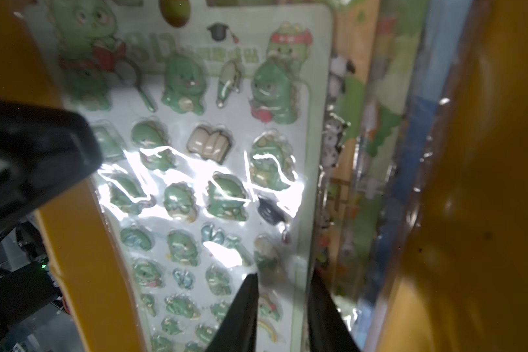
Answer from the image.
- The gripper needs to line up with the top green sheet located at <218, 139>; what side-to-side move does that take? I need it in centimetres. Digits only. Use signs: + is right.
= -2.4
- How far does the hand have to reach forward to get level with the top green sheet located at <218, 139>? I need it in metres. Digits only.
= 0.009
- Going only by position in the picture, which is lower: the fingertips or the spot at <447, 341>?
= the spot at <447, 341>
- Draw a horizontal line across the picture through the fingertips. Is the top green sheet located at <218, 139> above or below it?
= above
